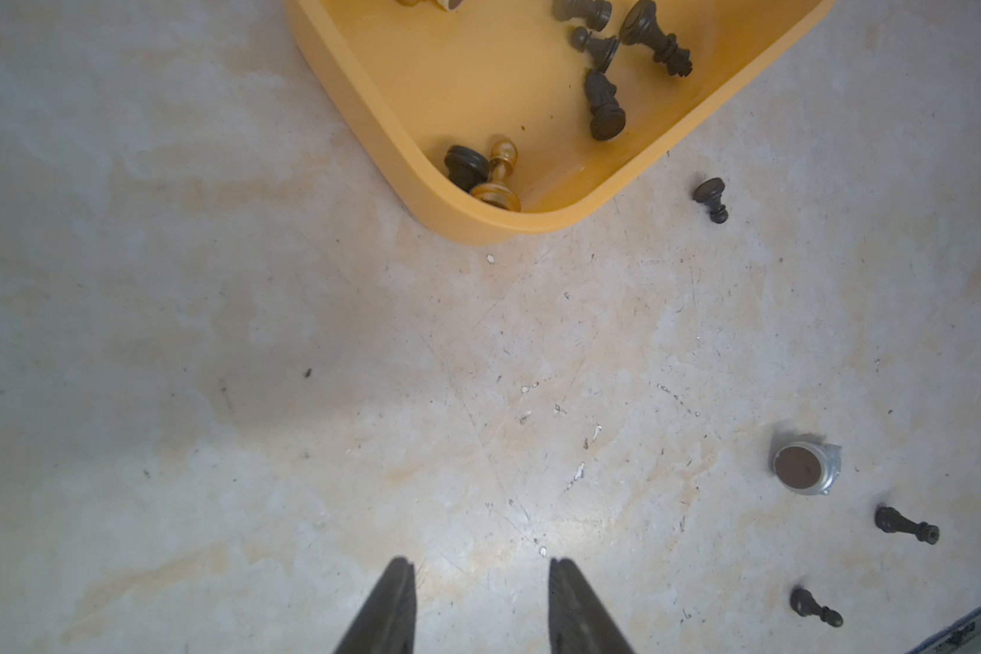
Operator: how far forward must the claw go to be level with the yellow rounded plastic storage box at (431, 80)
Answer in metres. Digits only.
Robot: 0.154
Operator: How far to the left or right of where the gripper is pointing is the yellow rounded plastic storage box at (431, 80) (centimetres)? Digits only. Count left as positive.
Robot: 1.6
